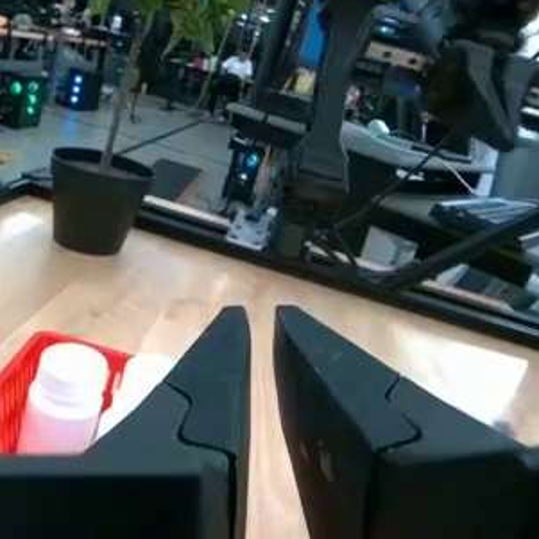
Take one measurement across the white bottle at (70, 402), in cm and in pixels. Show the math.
Actual size: about 3.8 cm
Endpoints: (30, 394), (101, 409)
Apparent size = sqrt((101 - 30)^2 + (409 - 394)^2) = 73 px
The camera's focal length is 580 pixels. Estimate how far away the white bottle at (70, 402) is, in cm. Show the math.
Depth = focal length * actual size / apparent size = 580 * 3.8 / 73 = 30.2 cm
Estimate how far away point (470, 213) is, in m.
0.959
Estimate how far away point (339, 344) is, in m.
0.086
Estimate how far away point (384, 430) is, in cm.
6.2
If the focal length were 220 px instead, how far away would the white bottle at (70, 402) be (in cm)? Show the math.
Depth = focal length * actual size / apparent size = 220 * 3.8 / 73 = 11.5 cm
